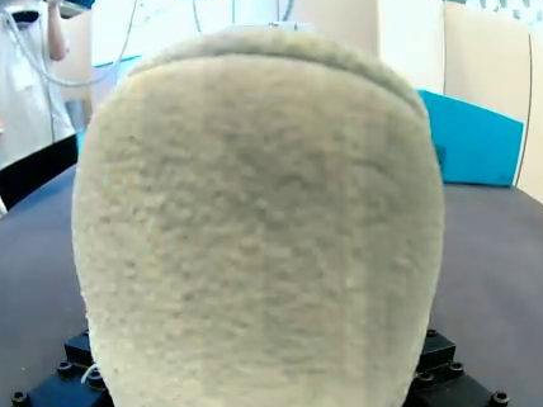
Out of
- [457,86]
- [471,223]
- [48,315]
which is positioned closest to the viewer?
[48,315]

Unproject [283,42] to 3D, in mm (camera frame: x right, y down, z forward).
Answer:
(2, -28, 40)

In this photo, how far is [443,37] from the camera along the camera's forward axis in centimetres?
151.3

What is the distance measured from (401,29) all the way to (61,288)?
2.03m

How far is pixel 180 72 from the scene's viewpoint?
3.8cm

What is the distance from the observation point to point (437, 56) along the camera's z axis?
1.56 meters

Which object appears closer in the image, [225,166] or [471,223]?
[225,166]

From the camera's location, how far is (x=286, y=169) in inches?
1.51

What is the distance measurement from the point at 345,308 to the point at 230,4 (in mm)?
1840

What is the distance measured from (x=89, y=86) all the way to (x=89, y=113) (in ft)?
0.79

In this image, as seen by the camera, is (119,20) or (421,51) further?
(421,51)

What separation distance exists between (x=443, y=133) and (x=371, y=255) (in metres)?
0.40

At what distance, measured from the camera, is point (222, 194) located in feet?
0.13

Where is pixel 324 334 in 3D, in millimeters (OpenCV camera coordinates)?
(9, 22, 40)

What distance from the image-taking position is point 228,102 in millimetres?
37

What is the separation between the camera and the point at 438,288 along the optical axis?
0.16 m

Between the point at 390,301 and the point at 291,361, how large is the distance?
2.1cm

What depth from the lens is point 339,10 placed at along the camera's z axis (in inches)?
55.01

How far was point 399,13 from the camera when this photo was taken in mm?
1309

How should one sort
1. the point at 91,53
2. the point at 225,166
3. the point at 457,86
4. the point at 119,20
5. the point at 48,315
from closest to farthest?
the point at 225,166, the point at 48,315, the point at 119,20, the point at 91,53, the point at 457,86

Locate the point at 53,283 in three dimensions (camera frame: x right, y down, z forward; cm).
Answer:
(-16.9, 5.9, 15.0)

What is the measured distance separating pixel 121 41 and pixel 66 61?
0.61m
